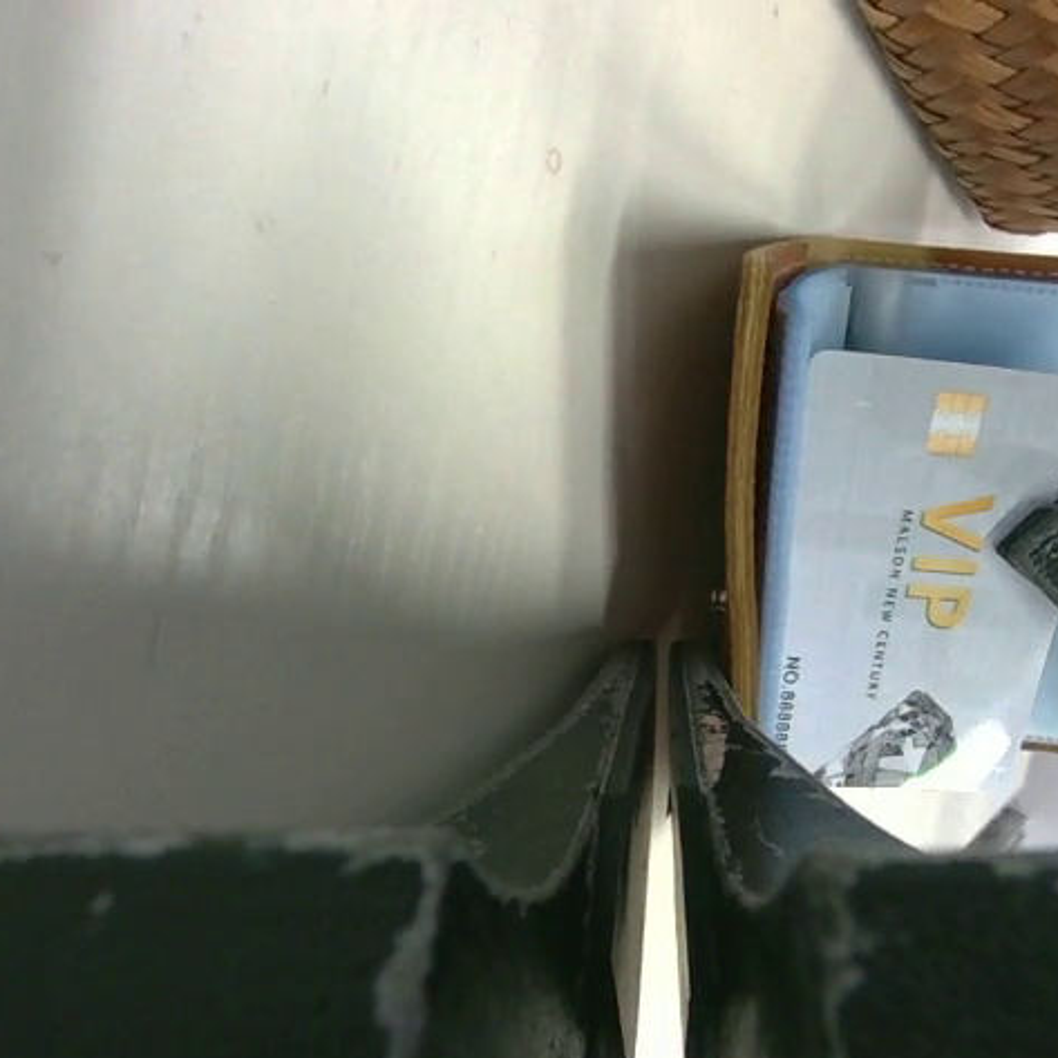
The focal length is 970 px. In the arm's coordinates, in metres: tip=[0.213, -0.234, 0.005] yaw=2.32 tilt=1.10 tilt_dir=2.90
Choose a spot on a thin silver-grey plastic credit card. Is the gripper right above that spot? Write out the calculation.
Thin silver-grey plastic credit card: pixel (911, 560)
Where the gripper would land: (638, 655)
Error right in the image ≈ 0.045 m
Error up in the image ≈ 0.006 m
Image right, in the arm's axes = (cos(yaw), sin(yaw)) = (cos(2.32), sin(2.32)) = (-0.681, 0.732)
Image up, in the arm's axes = (-sin(yaw), cos(yaw)) = (-0.732, -0.681)
Move = error right * image right + error up * image up = 0.045 * (-0.681, 0.732) + 0.006 * (-0.732, -0.681) = (-0.035, 0.029) m
Target = tip + move = (0.213, -0.234) + (-0.035, 0.029) = (0.178, -0.205) m
Length of the move = sqrt((-0.035)^2 + 0.029^2) = 0.045 m
Lined up (within 0.02 m)? 0.045 >= 0.02, so no
